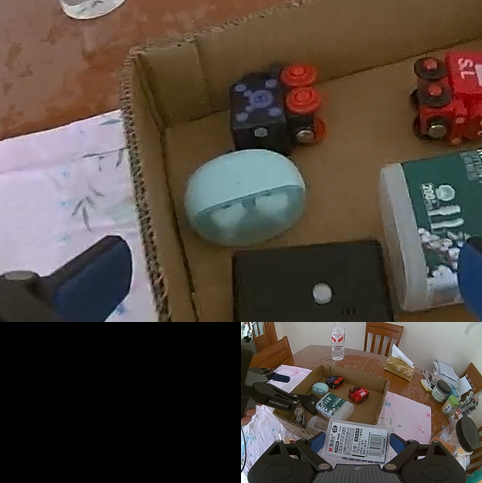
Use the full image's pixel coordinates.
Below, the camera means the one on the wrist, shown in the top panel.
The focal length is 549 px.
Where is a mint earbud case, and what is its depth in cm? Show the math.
Location: (243, 197)
Opposite edges: (184, 205), (306, 191)
Size in pixels = sqrt((306 - 184)^2 + (205 - 191)^2) = 123 px
True size: about 5.8 cm
Distance from the camera = focal length * true size / size in pixels = 549 * 5.8 / 123 = 25.9 cm
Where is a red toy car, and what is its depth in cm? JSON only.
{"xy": [460, 98], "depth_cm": 28.4}
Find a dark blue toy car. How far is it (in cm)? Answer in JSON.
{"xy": [275, 114], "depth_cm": 28.1}
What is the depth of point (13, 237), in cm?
27.8
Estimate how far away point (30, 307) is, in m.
0.080
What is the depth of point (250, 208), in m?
0.251
